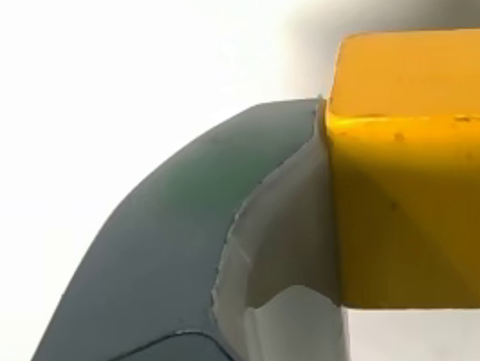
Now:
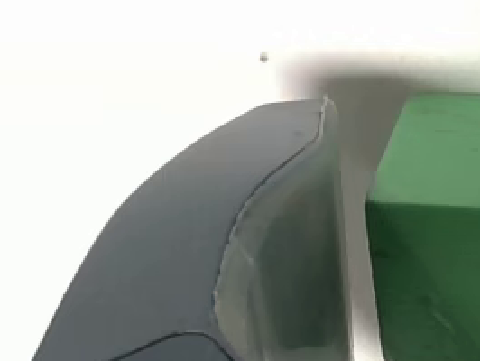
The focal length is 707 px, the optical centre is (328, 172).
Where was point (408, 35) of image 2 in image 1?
out of view
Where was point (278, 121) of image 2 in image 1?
moved
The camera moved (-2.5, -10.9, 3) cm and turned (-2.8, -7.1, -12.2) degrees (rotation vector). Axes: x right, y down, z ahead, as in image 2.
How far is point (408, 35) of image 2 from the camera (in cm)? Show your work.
In image 1: out of view, so can't triangulate
Estimated depth ≈ 13.8 cm
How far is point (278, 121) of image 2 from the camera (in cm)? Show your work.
In image 1: it moved, so can't triangulate
Estimated depth ≈ 11.3 cm
